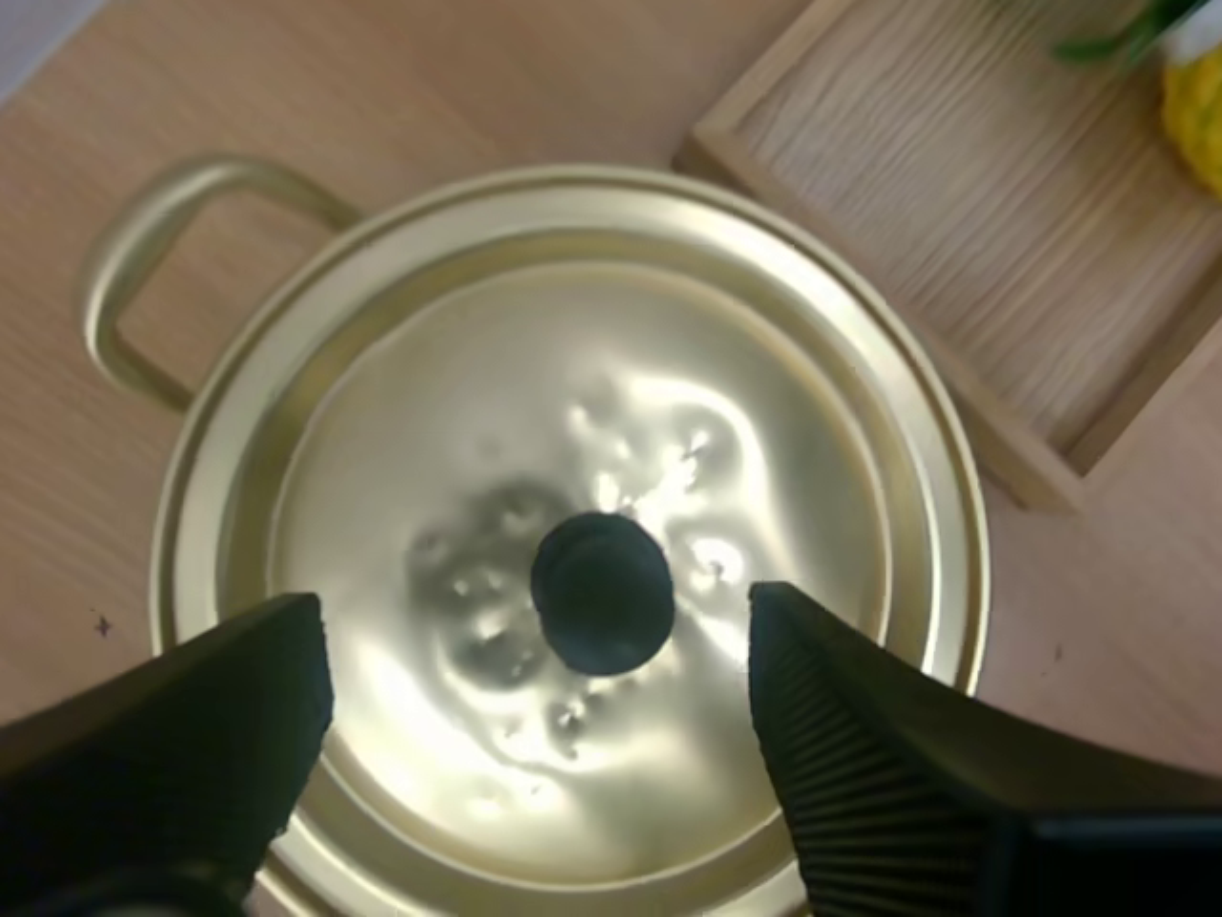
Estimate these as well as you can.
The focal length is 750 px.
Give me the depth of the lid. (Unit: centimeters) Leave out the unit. 14.8
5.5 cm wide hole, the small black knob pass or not Yes.
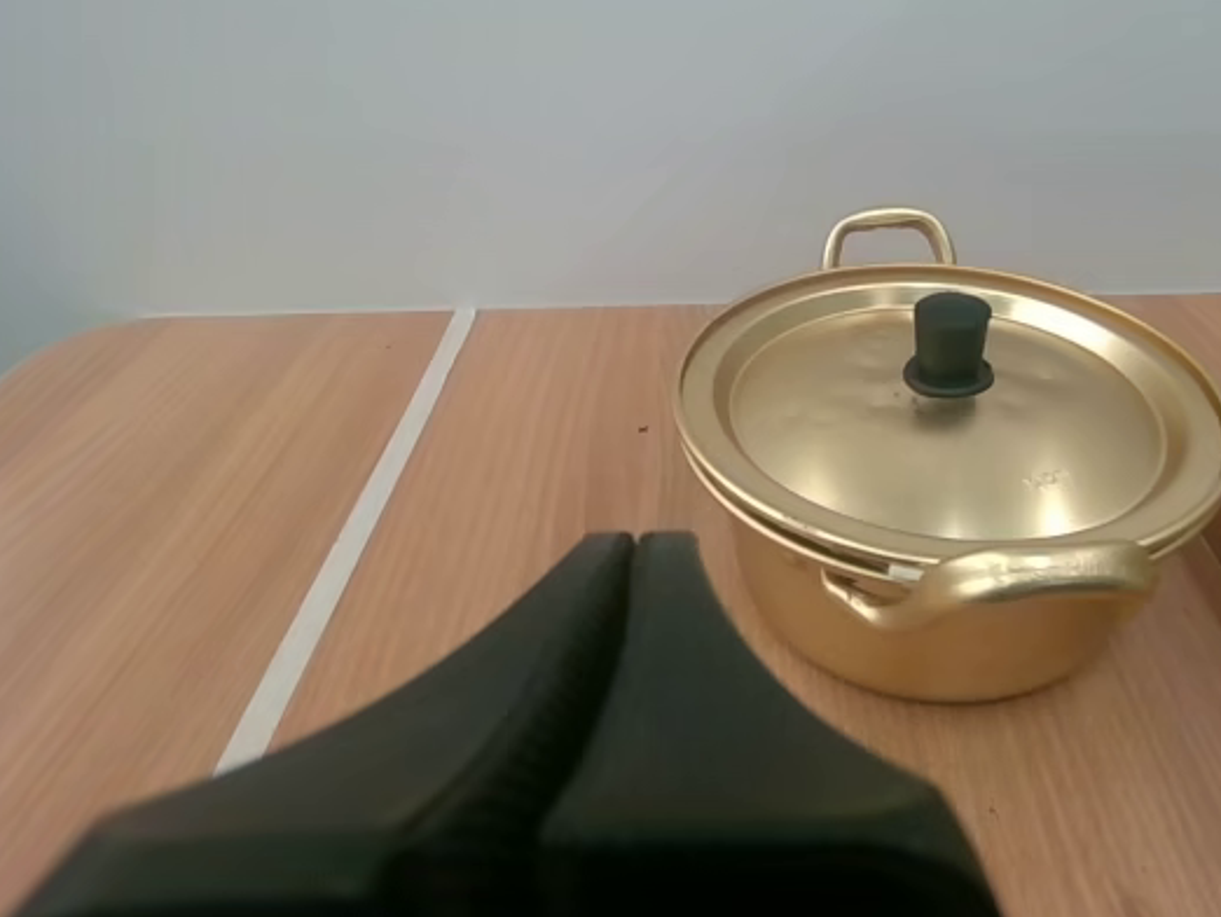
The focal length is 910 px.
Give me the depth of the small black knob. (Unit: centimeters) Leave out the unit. 27.2
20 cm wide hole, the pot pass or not Yes.
